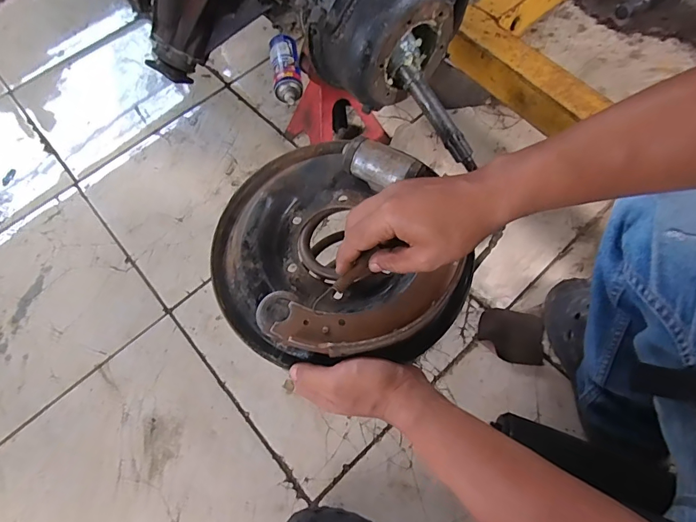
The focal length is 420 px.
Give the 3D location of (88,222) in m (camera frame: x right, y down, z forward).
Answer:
(-0.526, -0.077, 0.851)

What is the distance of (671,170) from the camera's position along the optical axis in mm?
282

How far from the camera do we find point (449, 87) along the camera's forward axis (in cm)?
96.1

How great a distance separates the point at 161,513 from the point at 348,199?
532 millimetres

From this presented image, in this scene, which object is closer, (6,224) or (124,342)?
(124,342)

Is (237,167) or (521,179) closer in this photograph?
(521,179)

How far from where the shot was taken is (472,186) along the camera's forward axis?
1.022ft

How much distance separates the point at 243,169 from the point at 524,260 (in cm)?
58.7

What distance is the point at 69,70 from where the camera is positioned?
3.489 feet

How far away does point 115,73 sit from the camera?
3.458 ft

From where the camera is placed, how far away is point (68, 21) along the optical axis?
1.164 m

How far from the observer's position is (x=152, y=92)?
1011 millimetres

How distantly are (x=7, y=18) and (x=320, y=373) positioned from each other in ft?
4.742

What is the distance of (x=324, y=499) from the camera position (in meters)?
0.599

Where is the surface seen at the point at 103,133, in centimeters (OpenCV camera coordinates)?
(-56.6, -29.5, 97.3)

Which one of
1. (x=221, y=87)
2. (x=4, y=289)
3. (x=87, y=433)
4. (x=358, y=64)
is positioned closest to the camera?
(x=358, y=64)

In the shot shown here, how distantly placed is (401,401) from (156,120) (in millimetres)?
918

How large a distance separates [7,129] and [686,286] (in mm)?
1284

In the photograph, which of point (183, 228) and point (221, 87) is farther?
point (221, 87)

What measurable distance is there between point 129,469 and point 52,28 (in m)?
1.192

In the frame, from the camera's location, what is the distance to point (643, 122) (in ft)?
0.902

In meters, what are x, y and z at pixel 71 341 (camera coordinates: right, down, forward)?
(-0.490, 0.142, 0.745)

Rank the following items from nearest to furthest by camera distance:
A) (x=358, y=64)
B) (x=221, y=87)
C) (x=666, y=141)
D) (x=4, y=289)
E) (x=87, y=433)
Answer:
(x=666, y=141)
(x=358, y=64)
(x=87, y=433)
(x=4, y=289)
(x=221, y=87)
